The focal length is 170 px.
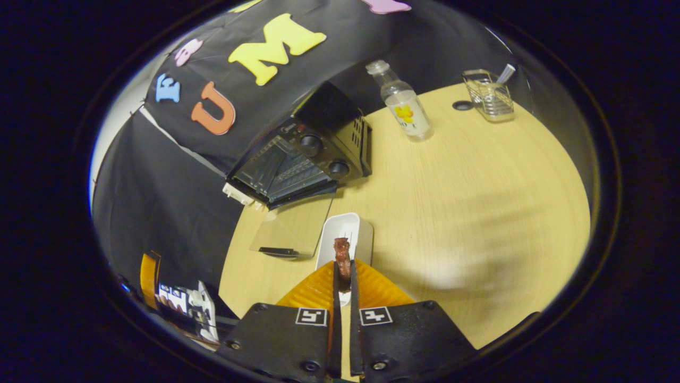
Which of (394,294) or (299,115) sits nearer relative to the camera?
(394,294)

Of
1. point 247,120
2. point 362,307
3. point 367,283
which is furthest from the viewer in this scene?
point 247,120

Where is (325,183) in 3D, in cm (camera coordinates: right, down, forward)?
(-3.5, -2.8, 38.0)

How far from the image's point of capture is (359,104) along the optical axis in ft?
1.794

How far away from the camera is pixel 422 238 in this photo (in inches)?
8.19

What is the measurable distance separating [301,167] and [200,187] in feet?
3.225

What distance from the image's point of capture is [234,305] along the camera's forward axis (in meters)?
0.421

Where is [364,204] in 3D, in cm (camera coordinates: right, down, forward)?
(4.3, 2.0, 31.2)

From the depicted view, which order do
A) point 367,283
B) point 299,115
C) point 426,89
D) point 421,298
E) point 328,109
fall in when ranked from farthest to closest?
point 426,89 → point 328,109 → point 299,115 → point 421,298 → point 367,283

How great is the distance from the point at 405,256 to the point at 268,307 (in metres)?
0.194

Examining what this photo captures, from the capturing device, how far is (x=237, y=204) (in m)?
1.102

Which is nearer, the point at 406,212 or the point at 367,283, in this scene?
the point at 367,283

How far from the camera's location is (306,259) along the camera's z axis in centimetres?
32.5

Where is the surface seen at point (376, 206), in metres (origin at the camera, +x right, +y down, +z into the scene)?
(0.062, 0.024, 0.292)

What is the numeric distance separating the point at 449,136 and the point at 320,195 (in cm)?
33.2

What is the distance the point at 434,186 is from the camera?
0.793 feet

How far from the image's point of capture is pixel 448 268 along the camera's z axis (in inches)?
6.26

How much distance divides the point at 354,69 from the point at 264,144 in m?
0.448

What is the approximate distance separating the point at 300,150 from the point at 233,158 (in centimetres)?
76.4

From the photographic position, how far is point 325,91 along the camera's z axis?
0.314 m

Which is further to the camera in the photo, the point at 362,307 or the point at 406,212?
the point at 406,212

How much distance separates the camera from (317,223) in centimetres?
36.1

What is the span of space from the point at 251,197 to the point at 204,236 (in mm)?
876
